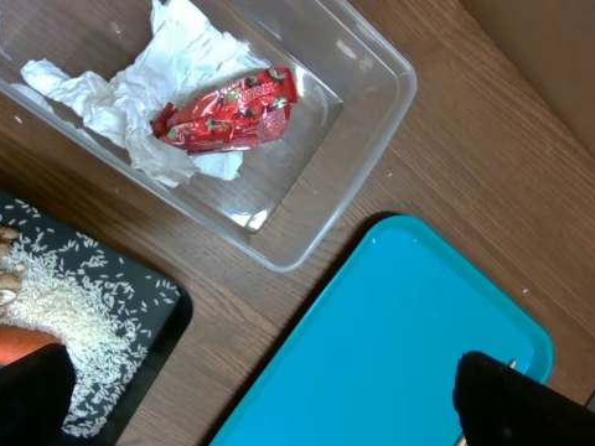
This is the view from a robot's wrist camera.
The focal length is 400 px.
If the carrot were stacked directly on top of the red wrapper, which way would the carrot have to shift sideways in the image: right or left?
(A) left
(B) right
B
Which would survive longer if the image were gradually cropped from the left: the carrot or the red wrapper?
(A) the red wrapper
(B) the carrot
A
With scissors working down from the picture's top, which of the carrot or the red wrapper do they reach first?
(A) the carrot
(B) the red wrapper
B
